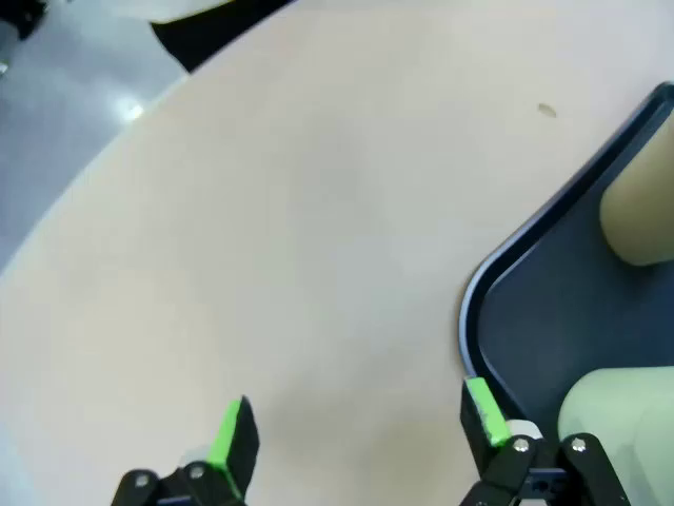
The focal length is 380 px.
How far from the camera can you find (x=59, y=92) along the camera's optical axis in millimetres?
1579

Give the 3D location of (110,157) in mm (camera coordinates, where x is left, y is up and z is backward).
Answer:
(215, 96, -311)

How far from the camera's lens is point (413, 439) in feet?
0.72

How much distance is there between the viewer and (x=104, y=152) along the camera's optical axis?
315 millimetres

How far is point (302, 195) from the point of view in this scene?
26.5cm

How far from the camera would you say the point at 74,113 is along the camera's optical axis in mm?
1506

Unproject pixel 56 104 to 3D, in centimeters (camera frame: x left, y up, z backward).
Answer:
(151.6, 83.5, -155.8)

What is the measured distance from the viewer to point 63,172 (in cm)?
143.6

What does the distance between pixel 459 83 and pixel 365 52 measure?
0.08 metres

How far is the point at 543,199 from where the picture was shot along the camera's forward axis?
0.766ft

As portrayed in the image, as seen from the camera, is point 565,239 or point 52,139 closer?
point 565,239

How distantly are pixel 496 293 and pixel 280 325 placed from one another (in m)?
0.14

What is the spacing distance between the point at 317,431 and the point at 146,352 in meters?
0.14

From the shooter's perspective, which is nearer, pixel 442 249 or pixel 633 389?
pixel 633 389

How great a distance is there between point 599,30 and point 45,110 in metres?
2.37

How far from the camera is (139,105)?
4.633ft

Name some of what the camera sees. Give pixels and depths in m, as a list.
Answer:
- tray [528, 315]: 0.221 m
